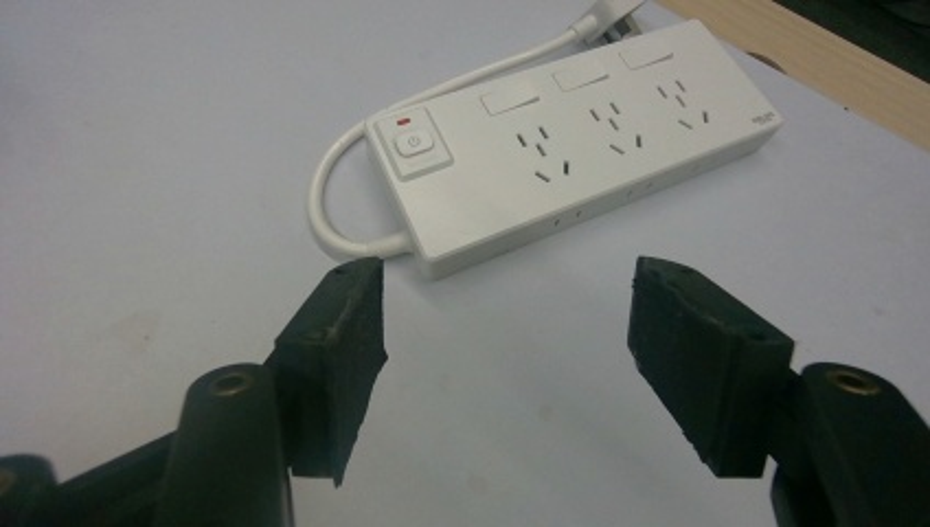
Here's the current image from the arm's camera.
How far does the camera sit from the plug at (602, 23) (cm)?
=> 27.9 centimetres
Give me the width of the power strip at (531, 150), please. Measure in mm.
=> 88 millimetres
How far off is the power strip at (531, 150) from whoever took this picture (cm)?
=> 23.9 centimetres
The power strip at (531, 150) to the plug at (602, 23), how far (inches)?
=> 4.1 inches
